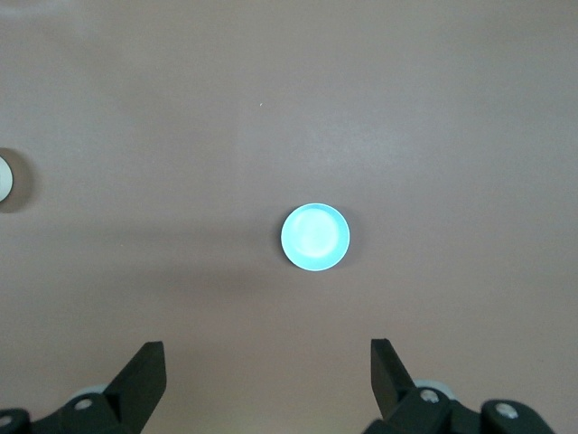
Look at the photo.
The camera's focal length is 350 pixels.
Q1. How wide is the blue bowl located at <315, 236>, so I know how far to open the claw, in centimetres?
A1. approximately 12.5 centimetres

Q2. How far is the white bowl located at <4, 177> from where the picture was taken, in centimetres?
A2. approximately 62.7 centimetres

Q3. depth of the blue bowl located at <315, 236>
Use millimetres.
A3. approximately 654 millimetres

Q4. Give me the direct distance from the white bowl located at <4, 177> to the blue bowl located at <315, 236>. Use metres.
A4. approximately 0.576 metres

